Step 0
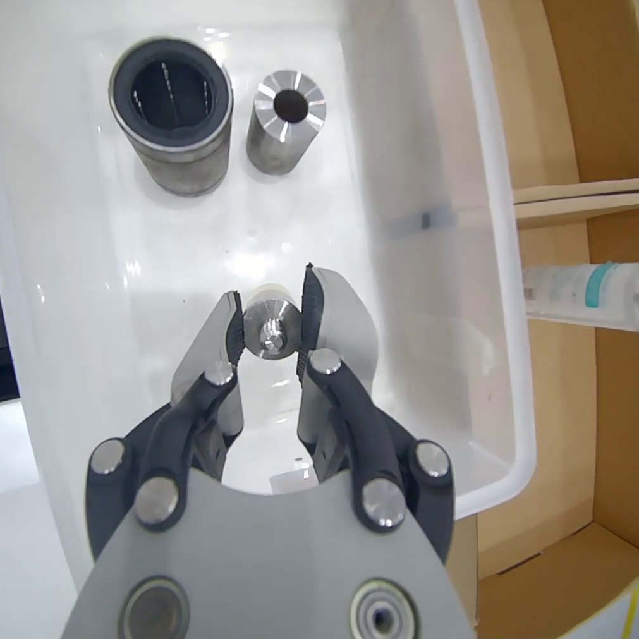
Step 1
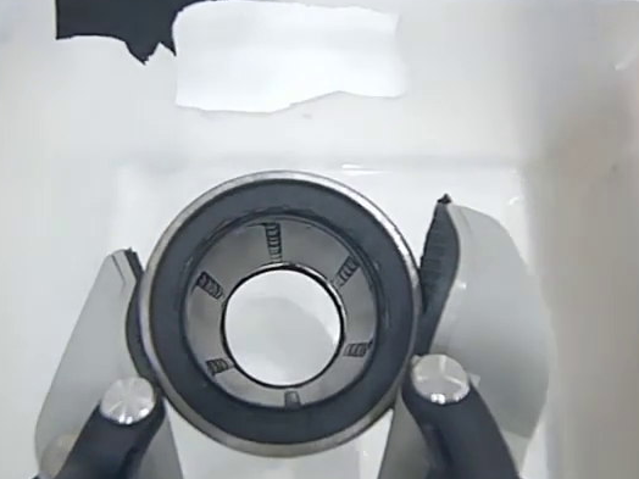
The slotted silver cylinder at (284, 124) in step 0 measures 1.4 in across.
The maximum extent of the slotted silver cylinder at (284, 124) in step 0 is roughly 2.3 in.
